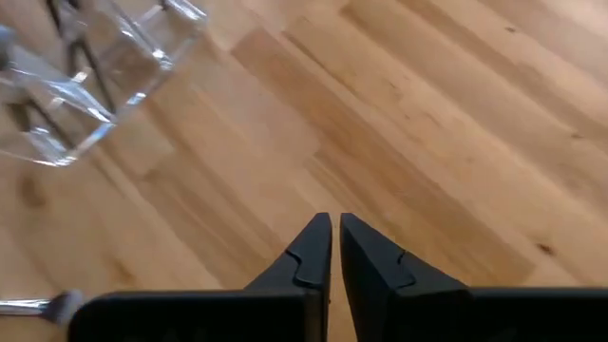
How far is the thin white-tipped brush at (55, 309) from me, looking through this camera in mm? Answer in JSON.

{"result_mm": 217}

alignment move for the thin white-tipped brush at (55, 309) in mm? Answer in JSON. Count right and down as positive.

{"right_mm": -192, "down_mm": 112}

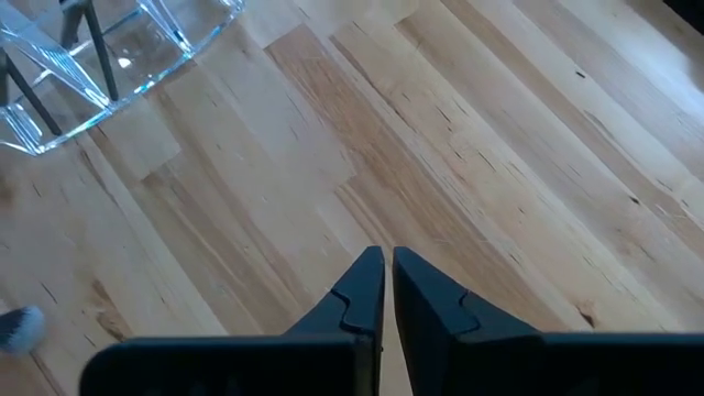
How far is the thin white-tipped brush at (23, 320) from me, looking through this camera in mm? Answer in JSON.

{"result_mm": 203}

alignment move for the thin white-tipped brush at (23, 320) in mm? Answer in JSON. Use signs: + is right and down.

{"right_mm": -204, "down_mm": 81}

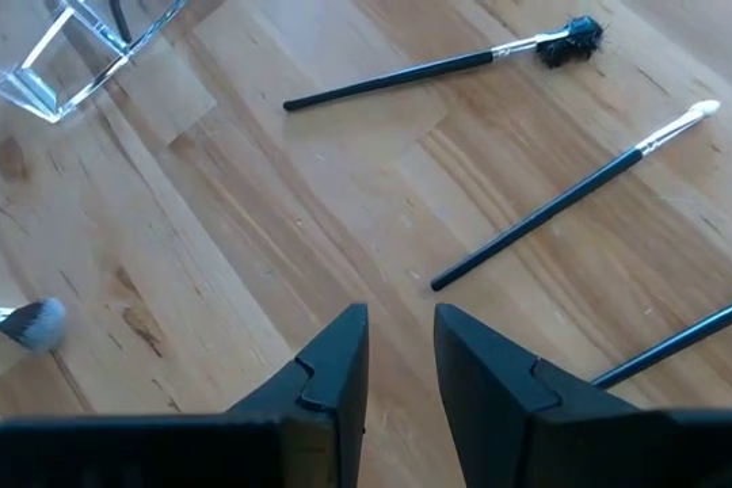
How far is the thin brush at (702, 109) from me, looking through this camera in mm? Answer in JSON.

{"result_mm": 189}

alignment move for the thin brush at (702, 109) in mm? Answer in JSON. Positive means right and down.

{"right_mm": 136, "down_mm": -45}

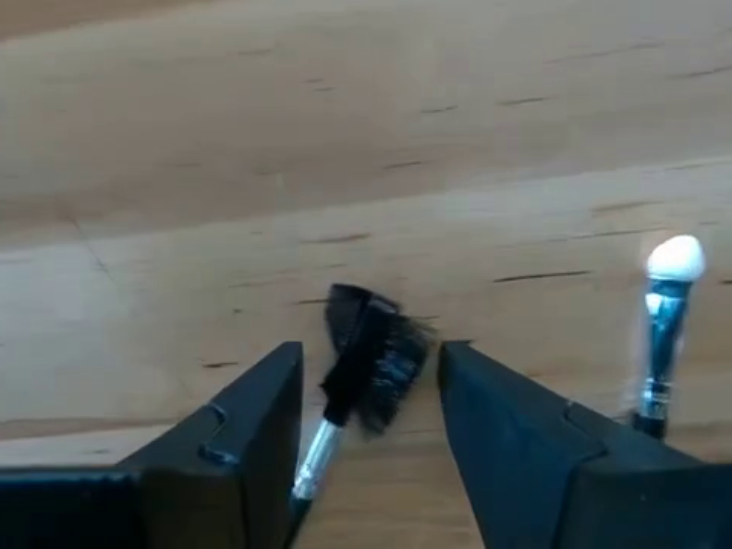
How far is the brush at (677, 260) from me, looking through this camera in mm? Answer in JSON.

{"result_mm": 101}

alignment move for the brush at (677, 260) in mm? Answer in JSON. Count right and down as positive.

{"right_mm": 60, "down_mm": -24}

